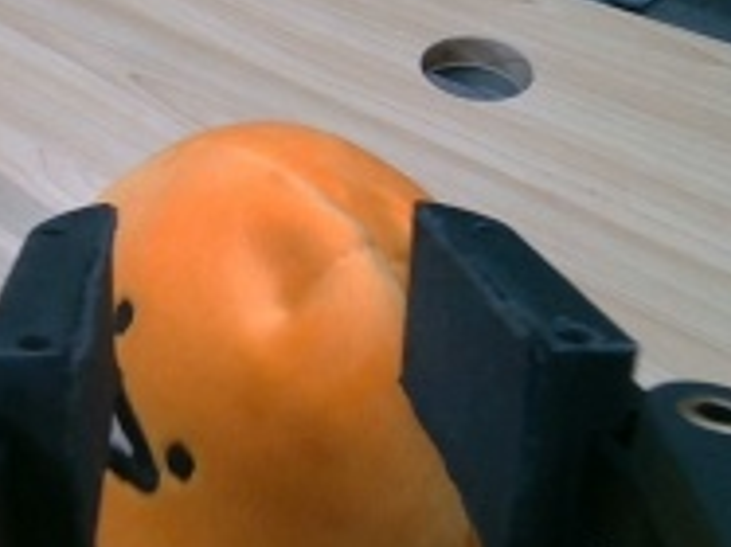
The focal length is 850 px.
What depth would a depth sensor at the camera report for the orange toy located at column 283, row 521 in inches? Leave out the unit.
=> 4.7
Range to point column 388, row 505 in inches? Leave out the unit.
=> 4.5
I want to know how far point column 189, row 48 is from the camera. (in inches) Leave out the unit.
=> 15.5
I need to know which is nearer the camera, point column 670, row 322 or point column 291, row 462.
=> point column 291, row 462
Depth to point column 521, row 291, please. (in inches) Leave out the unit.
=> 3.3
How far back from the lens is point column 44, row 37 in inches? Leave out the unit.
=> 15.3
What distance is point column 510, row 474 from the camera at in inches? Leave out the unit.
=> 3.2
